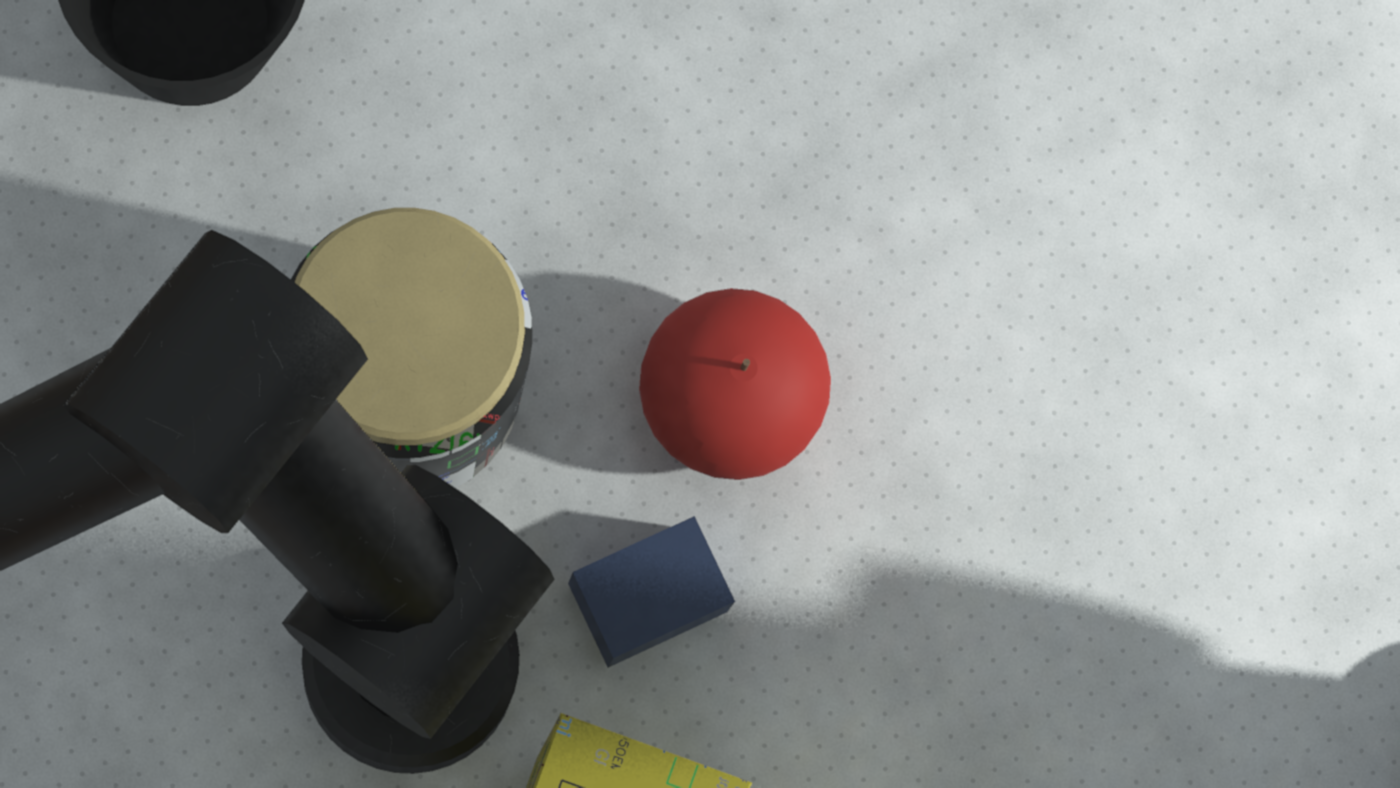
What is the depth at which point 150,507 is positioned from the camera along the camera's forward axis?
141.5 cm

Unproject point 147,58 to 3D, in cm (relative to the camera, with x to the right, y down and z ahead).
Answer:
(-20.4, -12.4, 144.1)

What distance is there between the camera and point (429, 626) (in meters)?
1.197

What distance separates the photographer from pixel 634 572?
1.394 meters

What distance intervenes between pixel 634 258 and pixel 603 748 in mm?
257

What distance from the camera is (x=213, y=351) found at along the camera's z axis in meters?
1.077

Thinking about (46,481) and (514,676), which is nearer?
(46,481)

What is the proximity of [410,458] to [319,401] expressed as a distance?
231 mm

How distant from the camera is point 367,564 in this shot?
1.161 meters

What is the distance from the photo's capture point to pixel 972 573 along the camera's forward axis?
143.7cm

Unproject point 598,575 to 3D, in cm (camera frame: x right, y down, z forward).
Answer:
(-3.6, 6.5, 139.3)

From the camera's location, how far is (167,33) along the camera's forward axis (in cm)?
144.3

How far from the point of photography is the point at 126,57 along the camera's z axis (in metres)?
1.440

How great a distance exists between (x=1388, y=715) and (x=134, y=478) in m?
0.542

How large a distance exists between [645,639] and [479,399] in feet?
0.422

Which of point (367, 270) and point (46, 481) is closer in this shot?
point (46, 481)

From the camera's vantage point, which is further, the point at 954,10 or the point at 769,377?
the point at 954,10
